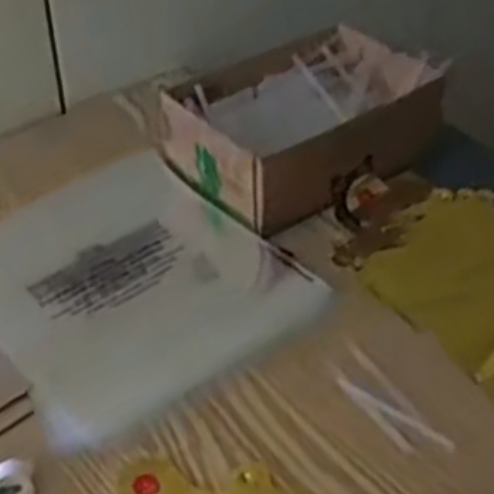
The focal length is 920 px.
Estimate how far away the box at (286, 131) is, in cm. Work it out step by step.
Endpoints: (170, 165), (448, 62)
Physical size ≈ 23.1 cm
Size in the image = sqrt((448 - 170)^2 + (165 - 62)^2) = 296 px
Distance = focal length * physical size / size in the image = 920 * 23.1 / 296 = 71.8 cm
